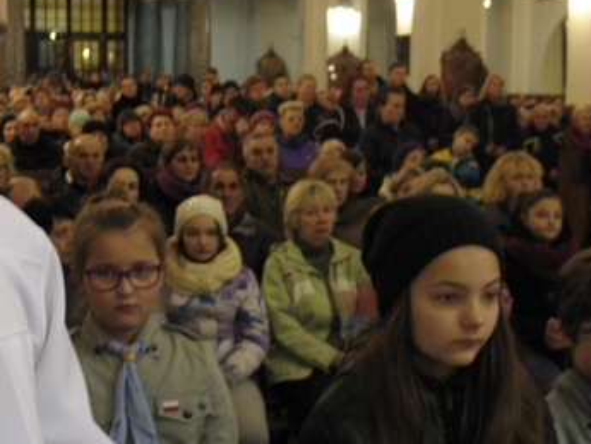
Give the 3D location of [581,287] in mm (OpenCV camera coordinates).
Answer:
(701, 160, 2556)

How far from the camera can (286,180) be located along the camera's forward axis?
6596 millimetres

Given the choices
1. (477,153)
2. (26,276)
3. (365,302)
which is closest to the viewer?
(26,276)

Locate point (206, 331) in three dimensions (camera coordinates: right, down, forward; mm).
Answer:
(-348, 428, 4057)

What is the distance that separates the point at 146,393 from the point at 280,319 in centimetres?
182

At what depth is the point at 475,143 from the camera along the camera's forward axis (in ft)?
27.3

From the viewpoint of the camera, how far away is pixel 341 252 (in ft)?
15.2

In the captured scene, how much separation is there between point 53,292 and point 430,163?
516cm

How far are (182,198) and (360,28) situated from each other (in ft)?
53.1

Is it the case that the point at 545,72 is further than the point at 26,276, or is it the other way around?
the point at 545,72

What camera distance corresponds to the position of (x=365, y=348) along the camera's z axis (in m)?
2.12

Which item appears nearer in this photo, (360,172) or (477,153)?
(360,172)

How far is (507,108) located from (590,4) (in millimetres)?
2504

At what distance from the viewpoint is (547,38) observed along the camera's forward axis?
81.2 ft

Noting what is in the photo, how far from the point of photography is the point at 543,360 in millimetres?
4071

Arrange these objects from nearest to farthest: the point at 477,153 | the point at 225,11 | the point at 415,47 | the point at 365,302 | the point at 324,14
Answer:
the point at 365,302 → the point at 477,153 → the point at 415,47 → the point at 324,14 → the point at 225,11

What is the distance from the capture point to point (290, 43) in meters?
26.7

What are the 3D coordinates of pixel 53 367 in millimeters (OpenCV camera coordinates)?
(-324, 195, 1389)

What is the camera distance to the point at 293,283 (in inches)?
178

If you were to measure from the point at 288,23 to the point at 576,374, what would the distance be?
81.6ft

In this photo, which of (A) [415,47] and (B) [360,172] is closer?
(B) [360,172]

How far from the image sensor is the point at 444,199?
2.13m

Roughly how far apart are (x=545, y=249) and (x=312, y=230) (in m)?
1.00
